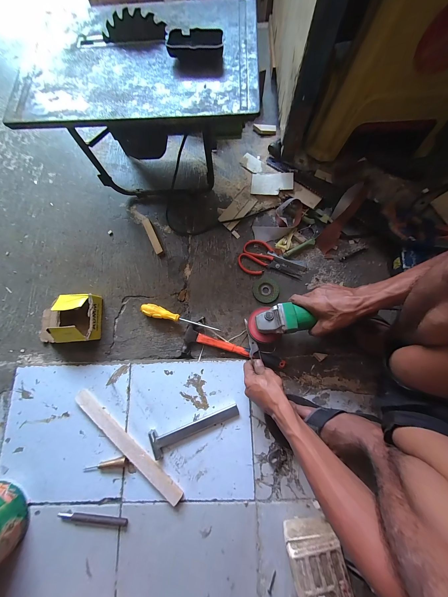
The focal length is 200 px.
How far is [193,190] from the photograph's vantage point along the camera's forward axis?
58.0 cm

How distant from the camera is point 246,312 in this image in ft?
1.79

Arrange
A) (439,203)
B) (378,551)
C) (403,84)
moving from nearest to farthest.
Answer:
1. (378,551)
2. (403,84)
3. (439,203)

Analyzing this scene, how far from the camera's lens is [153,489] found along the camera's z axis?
0.47 meters

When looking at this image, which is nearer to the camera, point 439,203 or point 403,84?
point 403,84

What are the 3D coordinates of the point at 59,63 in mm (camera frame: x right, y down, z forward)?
(-337, -485, 394)

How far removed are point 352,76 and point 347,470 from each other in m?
0.83

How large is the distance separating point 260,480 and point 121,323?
0.50 metres

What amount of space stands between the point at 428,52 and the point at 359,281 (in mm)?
473

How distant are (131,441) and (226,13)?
0.95 metres

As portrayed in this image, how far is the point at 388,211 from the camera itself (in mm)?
550

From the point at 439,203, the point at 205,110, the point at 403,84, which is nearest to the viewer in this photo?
the point at 205,110

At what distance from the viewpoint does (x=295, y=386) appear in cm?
51.3

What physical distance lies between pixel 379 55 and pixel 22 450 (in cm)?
123.2

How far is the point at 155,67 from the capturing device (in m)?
0.38

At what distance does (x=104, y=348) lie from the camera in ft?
1.78

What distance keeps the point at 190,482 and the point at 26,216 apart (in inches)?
33.44

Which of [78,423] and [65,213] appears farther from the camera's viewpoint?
[65,213]

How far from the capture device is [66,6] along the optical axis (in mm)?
800

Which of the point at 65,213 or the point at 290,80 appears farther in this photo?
the point at 65,213

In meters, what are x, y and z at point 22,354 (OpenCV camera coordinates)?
(-0.536, 0.148, 0.545)

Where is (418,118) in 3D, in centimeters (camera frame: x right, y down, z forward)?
(48.5, -45.1, 49.3)

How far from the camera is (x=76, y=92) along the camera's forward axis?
0.38 m
